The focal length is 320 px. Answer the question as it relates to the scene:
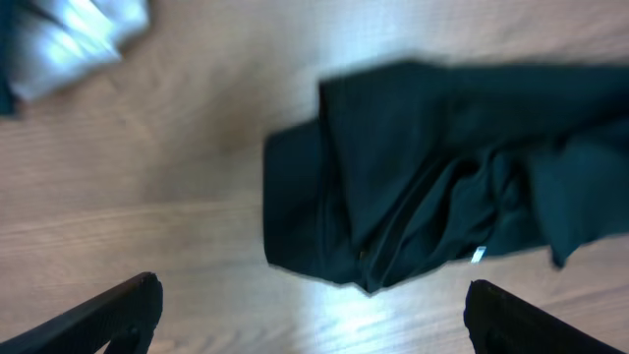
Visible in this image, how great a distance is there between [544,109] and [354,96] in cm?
18.8

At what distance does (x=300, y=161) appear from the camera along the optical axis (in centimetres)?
30.8

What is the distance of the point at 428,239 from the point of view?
0.913ft

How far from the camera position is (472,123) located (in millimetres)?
296

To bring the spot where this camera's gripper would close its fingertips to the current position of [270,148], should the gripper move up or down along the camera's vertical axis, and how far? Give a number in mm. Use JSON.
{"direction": "up", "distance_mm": 62}

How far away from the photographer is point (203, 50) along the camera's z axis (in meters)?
0.284

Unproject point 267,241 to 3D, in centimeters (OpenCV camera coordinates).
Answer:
(-4.9, 6.4, 32.3)

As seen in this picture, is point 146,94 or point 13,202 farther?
point 13,202

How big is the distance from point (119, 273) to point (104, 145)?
139mm

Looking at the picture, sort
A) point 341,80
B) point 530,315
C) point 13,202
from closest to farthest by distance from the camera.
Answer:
1. point 530,315
2. point 341,80
3. point 13,202

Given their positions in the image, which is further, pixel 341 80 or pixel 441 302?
pixel 441 302

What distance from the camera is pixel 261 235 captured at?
0.331 metres

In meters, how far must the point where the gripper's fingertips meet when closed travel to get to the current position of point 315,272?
0.229

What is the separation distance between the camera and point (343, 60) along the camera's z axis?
0.290m

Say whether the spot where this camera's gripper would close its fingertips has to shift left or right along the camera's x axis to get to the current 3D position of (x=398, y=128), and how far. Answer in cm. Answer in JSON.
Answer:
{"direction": "right", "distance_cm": 7.2}

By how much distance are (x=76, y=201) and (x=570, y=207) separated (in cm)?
45.8

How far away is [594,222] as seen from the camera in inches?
10.82

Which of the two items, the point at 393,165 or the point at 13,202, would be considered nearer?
the point at 393,165

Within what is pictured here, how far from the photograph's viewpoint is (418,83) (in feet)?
0.950

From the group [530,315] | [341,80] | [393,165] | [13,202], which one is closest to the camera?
[530,315]

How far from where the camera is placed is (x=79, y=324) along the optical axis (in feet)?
0.207

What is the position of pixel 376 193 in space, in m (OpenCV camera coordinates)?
(0.051, 0.013, 0.268)

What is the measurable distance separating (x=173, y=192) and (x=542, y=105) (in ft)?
1.206

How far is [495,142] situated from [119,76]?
34.7 cm

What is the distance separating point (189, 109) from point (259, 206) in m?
0.114

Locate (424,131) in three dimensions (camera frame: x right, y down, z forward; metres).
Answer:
(0.095, -0.041, 0.281)

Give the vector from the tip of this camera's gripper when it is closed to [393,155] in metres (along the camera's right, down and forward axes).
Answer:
(0.066, -0.052, 0.175)
